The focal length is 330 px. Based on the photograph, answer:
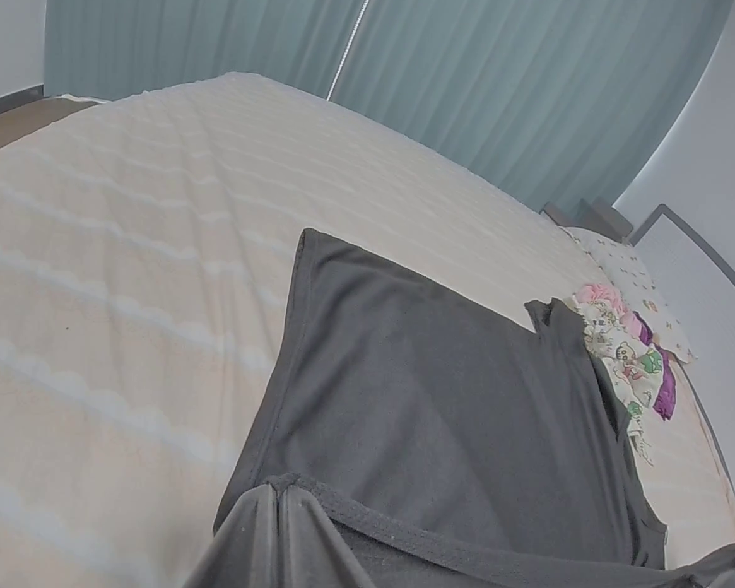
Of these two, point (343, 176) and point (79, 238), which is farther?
point (343, 176)

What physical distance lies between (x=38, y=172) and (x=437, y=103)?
1.63 m

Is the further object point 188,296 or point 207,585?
point 188,296

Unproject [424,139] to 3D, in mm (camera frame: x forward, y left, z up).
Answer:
(1598, -305, 761)

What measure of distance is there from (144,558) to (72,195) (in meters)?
0.34

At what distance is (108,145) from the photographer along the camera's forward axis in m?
0.33

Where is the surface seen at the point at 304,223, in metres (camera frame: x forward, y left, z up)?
(0.397, 0.075, 0.087)

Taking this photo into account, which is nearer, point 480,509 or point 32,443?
point 32,443

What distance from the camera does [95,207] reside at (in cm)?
24.9

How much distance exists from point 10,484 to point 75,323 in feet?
0.38

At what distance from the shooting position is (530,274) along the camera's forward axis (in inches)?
28.37

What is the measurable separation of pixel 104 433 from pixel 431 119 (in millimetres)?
1745

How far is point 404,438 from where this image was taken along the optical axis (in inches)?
9.22

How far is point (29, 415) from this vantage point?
11.1cm

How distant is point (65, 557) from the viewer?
0.08 m

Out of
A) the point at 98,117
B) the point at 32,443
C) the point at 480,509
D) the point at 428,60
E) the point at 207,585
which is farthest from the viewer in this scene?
the point at 428,60

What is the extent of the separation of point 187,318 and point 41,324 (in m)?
0.11

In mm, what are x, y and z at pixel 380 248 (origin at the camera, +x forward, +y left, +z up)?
(443, -18, 60)

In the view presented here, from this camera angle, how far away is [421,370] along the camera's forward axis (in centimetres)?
30.0

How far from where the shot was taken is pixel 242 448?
0.569 ft

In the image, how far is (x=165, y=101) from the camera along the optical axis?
0.53 meters

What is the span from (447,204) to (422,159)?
13.90 inches

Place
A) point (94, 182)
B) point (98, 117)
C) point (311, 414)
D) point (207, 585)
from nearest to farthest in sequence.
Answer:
point (207, 585)
point (311, 414)
point (94, 182)
point (98, 117)
